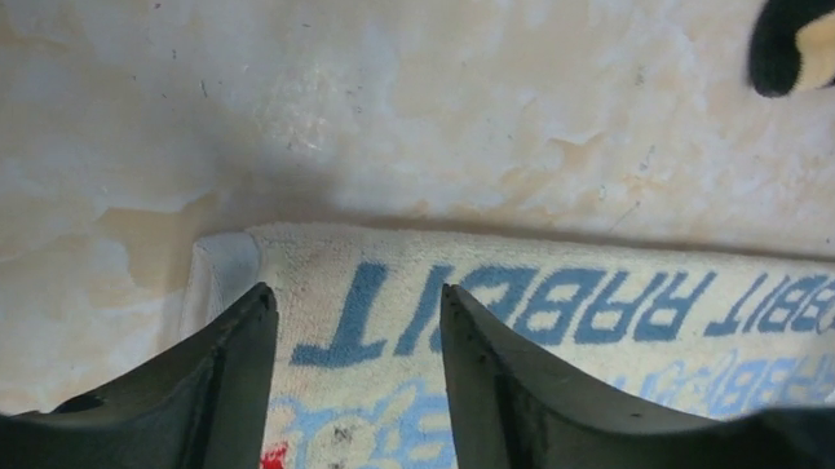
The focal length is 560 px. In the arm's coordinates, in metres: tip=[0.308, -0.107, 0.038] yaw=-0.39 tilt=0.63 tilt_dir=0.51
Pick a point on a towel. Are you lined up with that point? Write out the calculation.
Towel: pixel (723, 333)
Where the gripper would land if lowered straight down: (317, 256)
Offset right in the image ≈ 0.240 m
Offset up in the image ≈ -0.096 m
Image right, in the arm's axes = (cos(yaw), sin(yaw)) = (cos(-0.39), sin(-0.39)) = (0.925, -0.380)
Image up, in the arm's axes = (-sin(yaw), cos(yaw)) = (0.380, 0.925)
Move = offset right × image right + offset up × image up = 0.240 × (0.925, -0.380) + (-0.096) × (0.380, 0.925) = (0.186, -0.180) m
Target = tip + move = (0.308, -0.107) + (0.186, -0.180) = (0.494, -0.287) m
Distance to move = √(0.186² + (-0.180)²) = 0.259 m
Lined up (within 0.02 m)? 0.259 ≥ 0.02, so no
